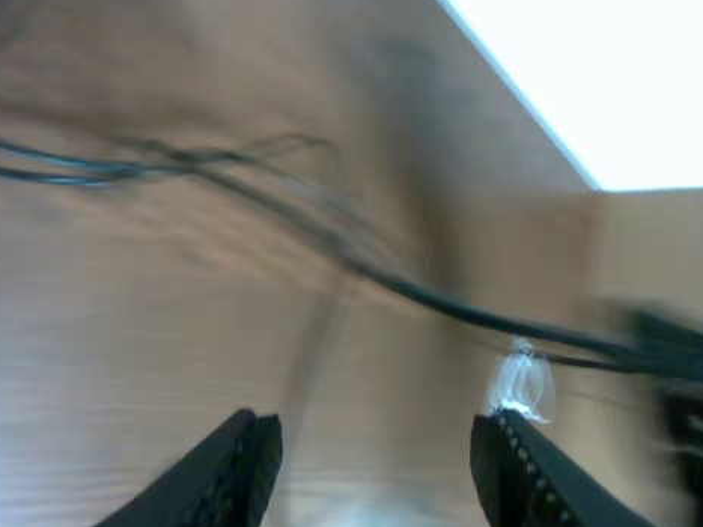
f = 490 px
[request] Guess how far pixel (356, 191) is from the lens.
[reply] roughly 44 centimeters
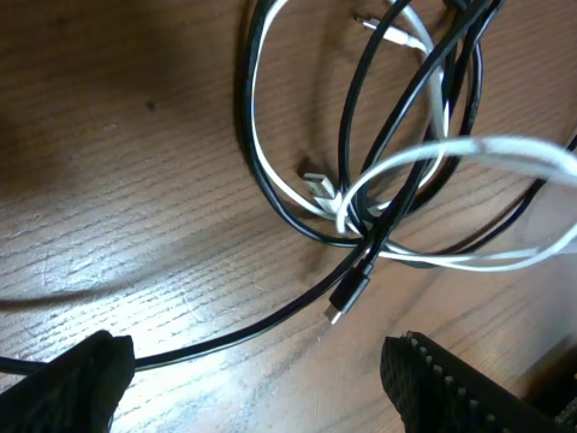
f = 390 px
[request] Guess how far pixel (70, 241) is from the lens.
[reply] roughly 14 centimeters
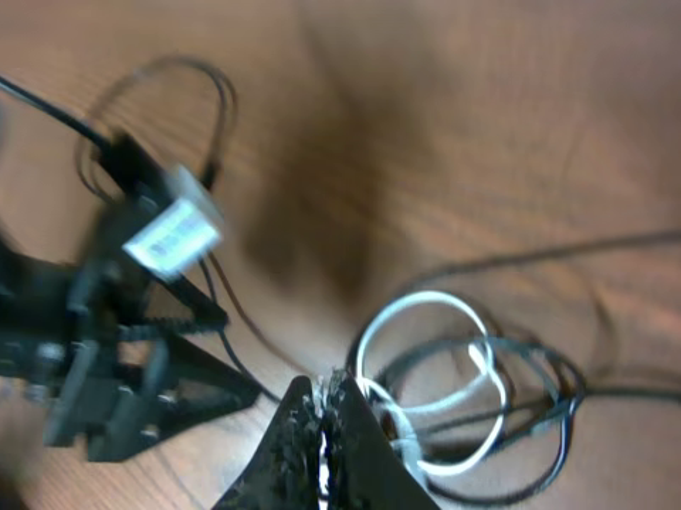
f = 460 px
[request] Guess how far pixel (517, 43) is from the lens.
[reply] roughly 34 centimeters
